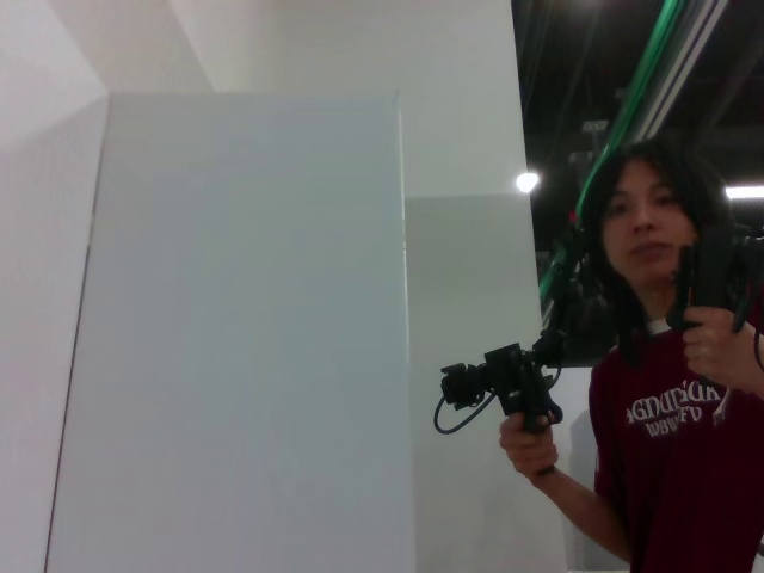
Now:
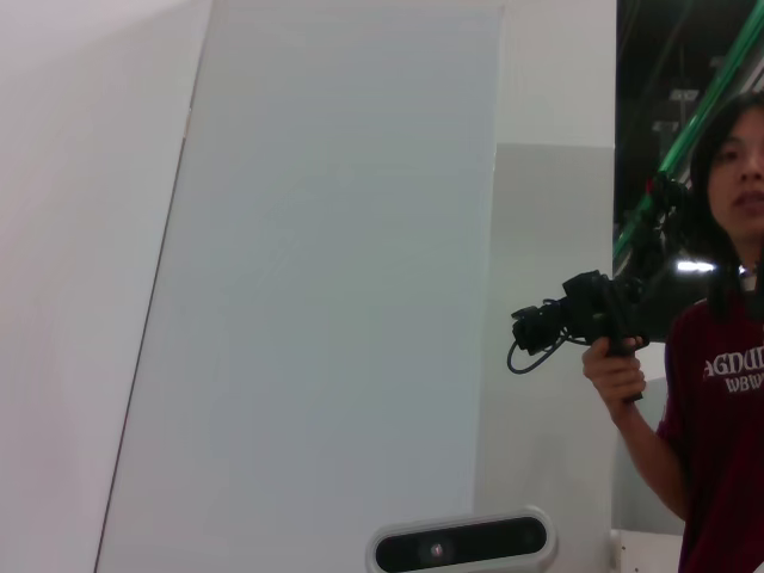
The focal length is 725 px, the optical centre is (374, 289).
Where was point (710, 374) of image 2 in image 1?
[631, 420]
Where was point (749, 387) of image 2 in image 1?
[668, 430]
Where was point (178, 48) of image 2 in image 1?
[74, 158]
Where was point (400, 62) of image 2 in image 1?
[300, 151]
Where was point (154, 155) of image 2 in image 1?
[56, 269]
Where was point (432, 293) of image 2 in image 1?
[351, 378]
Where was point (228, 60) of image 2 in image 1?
[128, 163]
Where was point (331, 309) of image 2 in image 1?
[251, 406]
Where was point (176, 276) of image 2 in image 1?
[89, 388]
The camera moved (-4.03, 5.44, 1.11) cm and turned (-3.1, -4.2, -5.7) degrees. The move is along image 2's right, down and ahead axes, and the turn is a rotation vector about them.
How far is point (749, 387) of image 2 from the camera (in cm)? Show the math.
Same point in image 1: (668, 430)
Lens distortion: small
Corrected for the turn = (668, 430) rotated by (3.1, 4.2, 5.7) degrees = (714, 425)
Disparity in y = 425 - 387 = 38 px
Pixels from centre = 425 - 289 = 136 px
Depth = (focal length * move down - pixels from centre * move ahead) / disparity = (725 * 5.44 - 136 * 1.11) / 38 = (3944 - 150.96) / 38 = 3793.04 / 38 = 99.8 cm
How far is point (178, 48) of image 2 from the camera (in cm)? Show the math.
Same point in image 1: (74, 158)
Lens distortion: small
Corrected for the turn = (74, 158) rotated by (3.1, 4.2, 5.7) degrees = (147, 95)
Disparity in y = 95 - 48 = 47 px
Pixels from centre = 95 - 289 = -194 px
Depth = (focal length * move down - pixels from centre * move ahead) / disparity = (725 * 5.44 - (-194) * 1.11) / 47 = (3944 - (-215.34)) / 47 = 4159.34 / 47 = 88.5 cm
